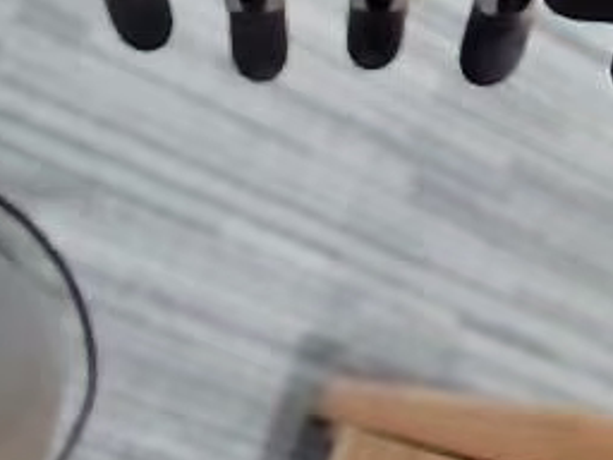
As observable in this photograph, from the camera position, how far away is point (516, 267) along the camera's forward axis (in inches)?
28.18

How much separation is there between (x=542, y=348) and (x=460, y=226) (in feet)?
0.482

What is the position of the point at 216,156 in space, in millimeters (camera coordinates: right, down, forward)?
(-76, -63, 616)

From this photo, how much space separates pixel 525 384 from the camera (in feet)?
2.296

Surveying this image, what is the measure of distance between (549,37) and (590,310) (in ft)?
0.949

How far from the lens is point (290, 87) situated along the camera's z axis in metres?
0.653

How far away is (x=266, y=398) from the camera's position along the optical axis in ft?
1.970

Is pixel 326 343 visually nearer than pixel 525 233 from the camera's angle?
Yes

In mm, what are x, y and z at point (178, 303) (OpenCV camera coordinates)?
(-104, 59, 585)

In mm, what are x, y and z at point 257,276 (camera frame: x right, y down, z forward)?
(-41, 39, 613)

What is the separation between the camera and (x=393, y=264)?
2.183 feet

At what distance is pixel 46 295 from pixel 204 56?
0.242 m

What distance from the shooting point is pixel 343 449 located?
51.2 centimetres

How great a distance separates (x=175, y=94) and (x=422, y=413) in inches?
13.30

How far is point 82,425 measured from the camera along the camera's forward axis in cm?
54.3

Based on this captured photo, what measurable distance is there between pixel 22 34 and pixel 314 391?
376 millimetres

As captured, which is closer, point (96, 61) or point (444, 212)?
point (96, 61)

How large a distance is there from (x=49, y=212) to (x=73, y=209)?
18 mm

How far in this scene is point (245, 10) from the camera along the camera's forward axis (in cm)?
15.2

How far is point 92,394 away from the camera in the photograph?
550mm

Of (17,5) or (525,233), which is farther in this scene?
(525,233)
